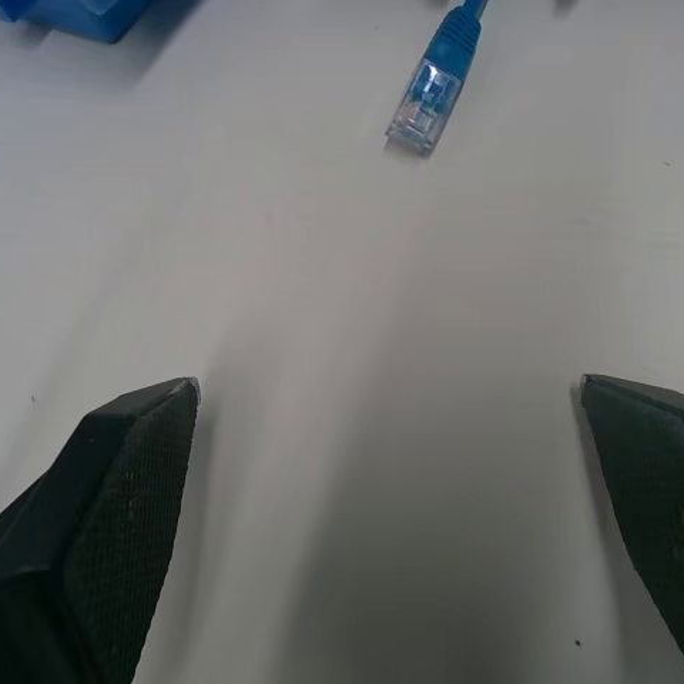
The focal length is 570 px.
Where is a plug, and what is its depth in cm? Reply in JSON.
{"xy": [432, 97], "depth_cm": 13.4}
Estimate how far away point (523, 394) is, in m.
0.105
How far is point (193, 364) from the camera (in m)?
0.117
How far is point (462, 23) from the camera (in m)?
0.139
